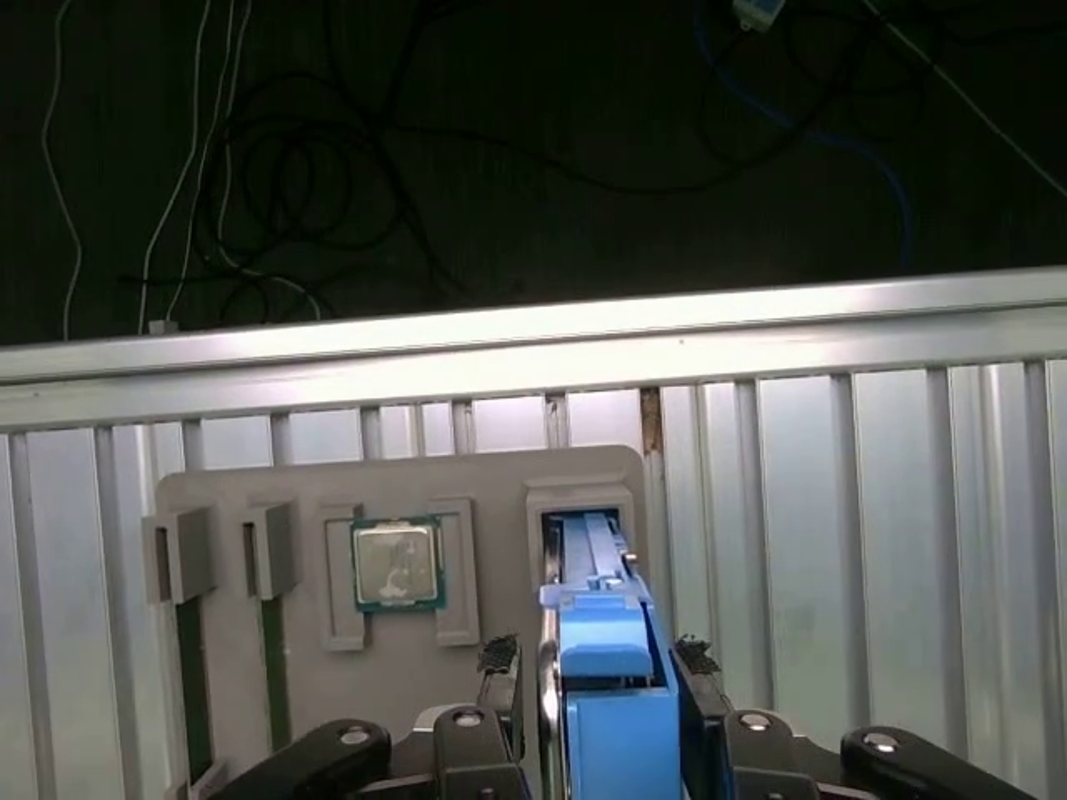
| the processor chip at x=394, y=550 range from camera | 10 in. |
